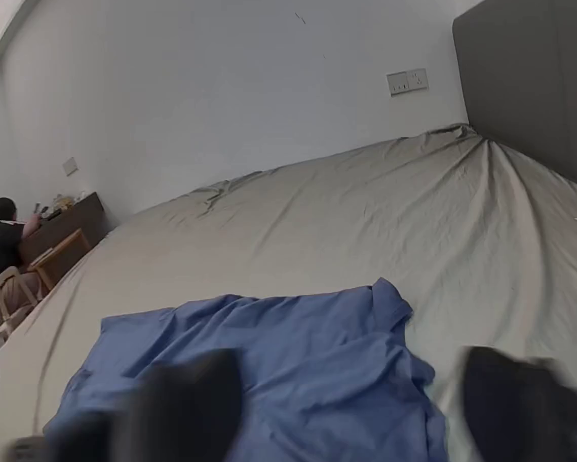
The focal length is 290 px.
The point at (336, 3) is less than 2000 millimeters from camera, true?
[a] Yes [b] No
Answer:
[a]
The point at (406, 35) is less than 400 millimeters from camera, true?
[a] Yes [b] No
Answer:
[b]
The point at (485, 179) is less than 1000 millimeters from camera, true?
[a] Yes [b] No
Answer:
[a]
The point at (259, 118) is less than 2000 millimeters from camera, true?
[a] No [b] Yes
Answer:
[b]
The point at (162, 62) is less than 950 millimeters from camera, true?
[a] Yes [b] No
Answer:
[b]
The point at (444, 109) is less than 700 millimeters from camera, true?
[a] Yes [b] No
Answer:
[b]
